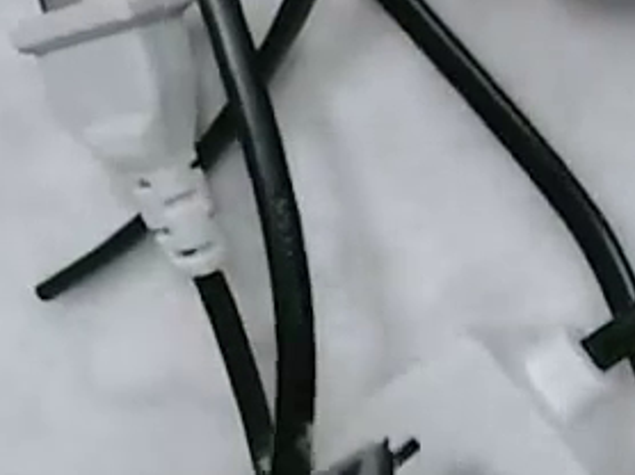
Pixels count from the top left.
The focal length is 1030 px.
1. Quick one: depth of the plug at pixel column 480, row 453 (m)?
The depth is 0.134 m.
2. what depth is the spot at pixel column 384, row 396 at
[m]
Depth: 0.144 m.
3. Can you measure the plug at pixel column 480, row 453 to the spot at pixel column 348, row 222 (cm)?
~3.9 cm
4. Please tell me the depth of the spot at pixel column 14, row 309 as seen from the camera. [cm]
The spot at pixel column 14, row 309 sits about 17.9 cm away.
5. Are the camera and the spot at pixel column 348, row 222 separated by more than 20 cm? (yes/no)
no
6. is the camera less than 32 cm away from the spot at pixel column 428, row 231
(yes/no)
yes
